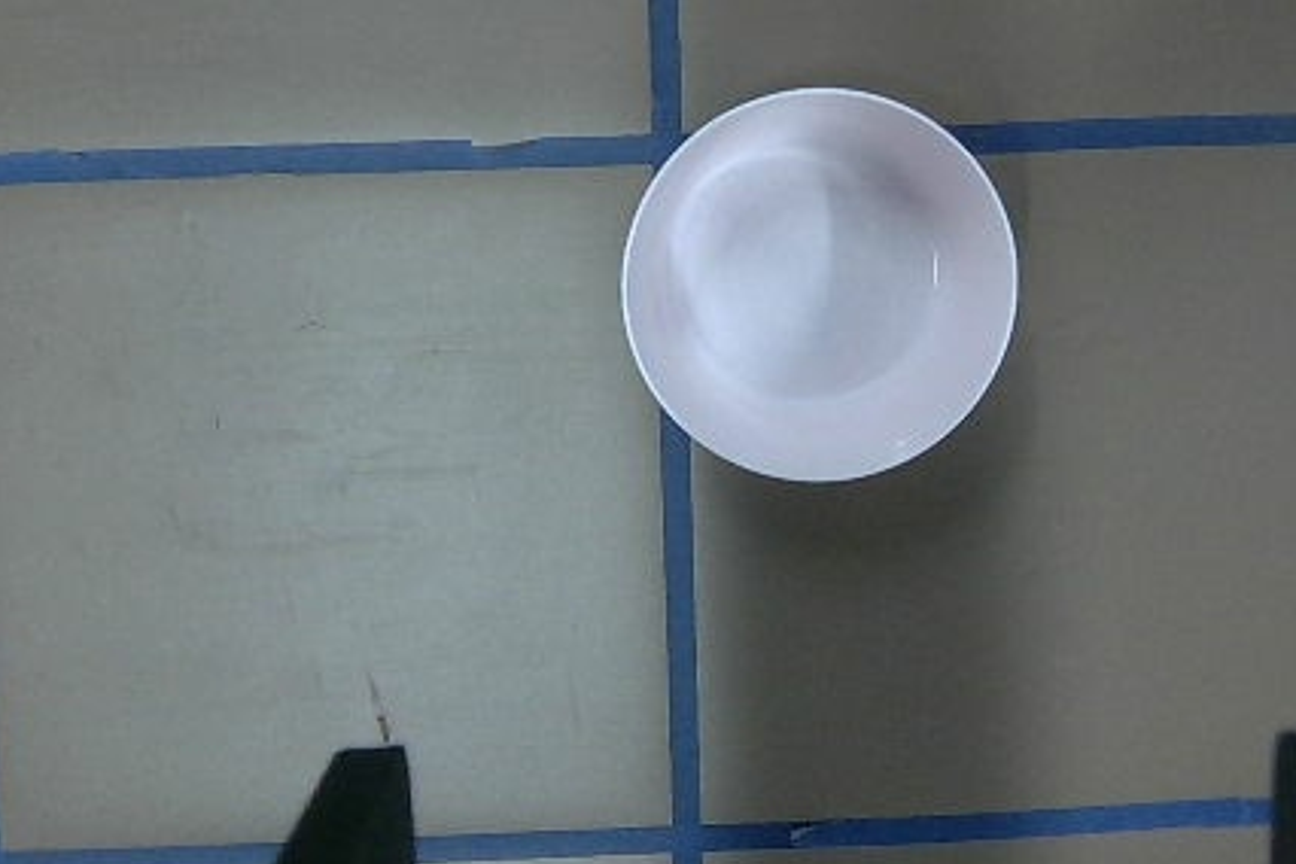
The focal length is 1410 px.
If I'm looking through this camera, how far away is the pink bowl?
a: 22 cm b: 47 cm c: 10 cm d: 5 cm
b
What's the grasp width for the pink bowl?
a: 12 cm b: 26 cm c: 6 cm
a
